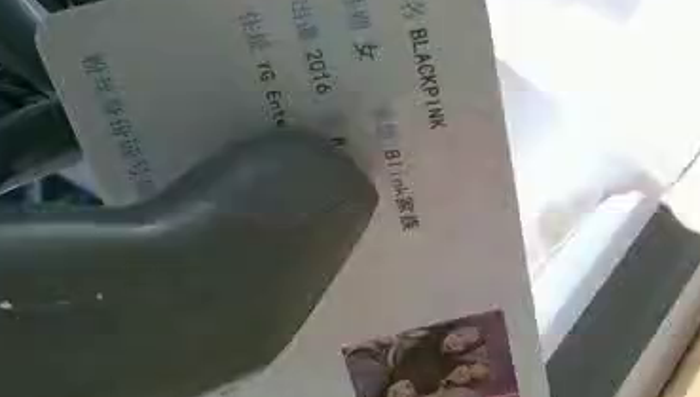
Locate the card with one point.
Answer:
(418, 264)

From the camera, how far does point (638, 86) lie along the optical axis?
37.6cm

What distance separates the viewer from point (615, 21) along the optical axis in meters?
0.394

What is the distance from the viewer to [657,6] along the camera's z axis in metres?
0.405

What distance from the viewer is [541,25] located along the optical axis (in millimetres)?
382

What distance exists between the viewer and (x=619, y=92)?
373mm
